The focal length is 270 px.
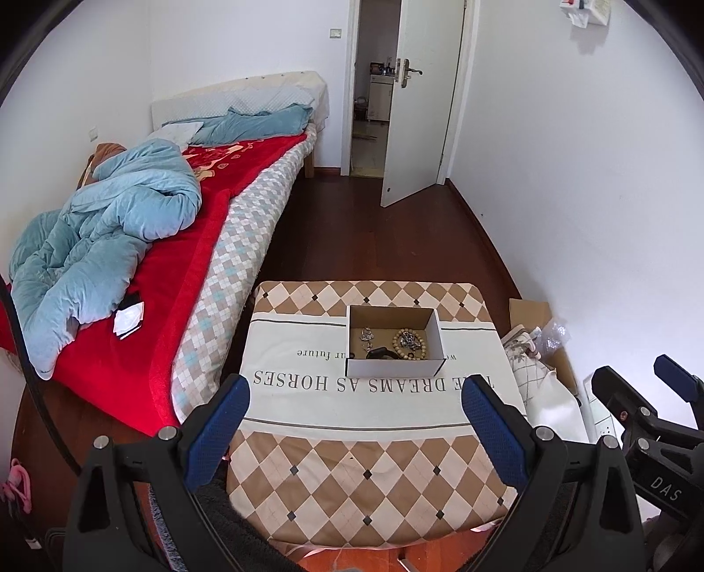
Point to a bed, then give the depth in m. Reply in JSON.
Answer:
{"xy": [185, 264], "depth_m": 0.612}

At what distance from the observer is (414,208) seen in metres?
1.869

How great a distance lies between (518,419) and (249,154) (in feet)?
5.177

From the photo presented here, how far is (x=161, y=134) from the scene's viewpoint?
1480 millimetres

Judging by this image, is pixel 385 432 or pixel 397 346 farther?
pixel 397 346

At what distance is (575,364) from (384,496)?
918 mm

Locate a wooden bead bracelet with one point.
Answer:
(409,341)

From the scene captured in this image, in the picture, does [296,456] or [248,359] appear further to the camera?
[248,359]

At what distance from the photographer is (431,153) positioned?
187.8 centimetres

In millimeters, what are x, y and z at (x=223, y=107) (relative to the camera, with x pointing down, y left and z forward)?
(-1504, 1023, 1554)

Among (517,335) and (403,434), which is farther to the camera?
(517,335)

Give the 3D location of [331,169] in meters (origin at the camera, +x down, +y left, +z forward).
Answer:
(-1.125, 0.195, 2.163)

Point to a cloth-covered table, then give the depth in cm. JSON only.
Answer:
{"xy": [374, 480], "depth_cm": 37.1}

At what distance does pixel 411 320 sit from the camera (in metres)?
0.562

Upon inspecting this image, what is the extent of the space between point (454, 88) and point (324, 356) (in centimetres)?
219.4

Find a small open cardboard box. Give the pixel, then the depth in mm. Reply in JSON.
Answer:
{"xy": [394, 368], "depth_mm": 474}

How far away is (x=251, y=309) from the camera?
73.2cm

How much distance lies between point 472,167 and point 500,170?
1.393 ft

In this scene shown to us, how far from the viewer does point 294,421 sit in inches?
17.08

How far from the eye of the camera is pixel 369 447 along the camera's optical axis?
1.349 feet

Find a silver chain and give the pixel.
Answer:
(366, 335)

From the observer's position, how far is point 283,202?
1041 millimetres
